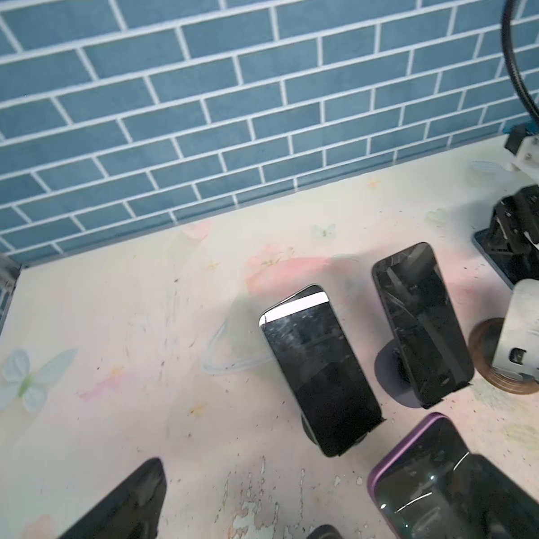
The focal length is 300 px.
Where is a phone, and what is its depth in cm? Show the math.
Position in the image: (301, 326)
Edges: (287, 299), (355, 442)
Apparent size = √((355 − 287)² + (442 − 299)²) = 158 px
Real size ≈ 14.6 cm
Depth = focal length × real size / apparent size = 300 × 14.6 / 158 = 27.7 cm
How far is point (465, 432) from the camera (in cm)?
33.8
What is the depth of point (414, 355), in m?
0.306
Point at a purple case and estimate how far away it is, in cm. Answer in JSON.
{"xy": [432, 416], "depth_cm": 20.2}
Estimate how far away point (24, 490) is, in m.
0.349
